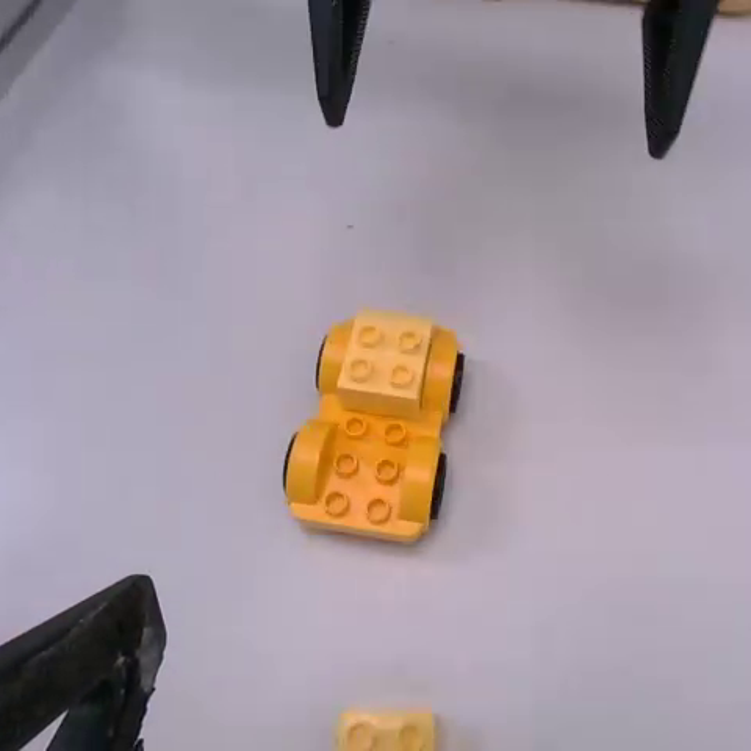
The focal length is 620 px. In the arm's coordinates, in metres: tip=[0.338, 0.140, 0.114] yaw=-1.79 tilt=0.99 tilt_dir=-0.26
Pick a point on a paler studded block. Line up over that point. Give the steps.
Paler studded block: at (382, 365)
Spot straight below the gripper: (440, 687)
Gap right in the picture ≈ -0.025 m
Gap up in the picture ≈ 0.113 m
Picture right, in the arm's axes = (cos(yaw), sin(yaw)) = (cos(-1.79), sin(-1.79)) = (-0.217, -0.976)
Picture up, in the arm's axes = (-sin(yaw), cos(yaw)) = (0.976, -0.217)
Move = gap right × picture right + gap up × picture up = -0.025 × (-0.217, -0.976) + 0.113 × (0.976, -0.217) = (0.116, 0.000) m
Goal = tip + move = (0.338, 0.140) + (0.116, 0.000) = (0.454, 0.140) m
Length of the move = √(0.116² + 0.000²) = 0.116 m
Already lined up (within 0.02 m)? 0.116 ≥ 0.02, so no
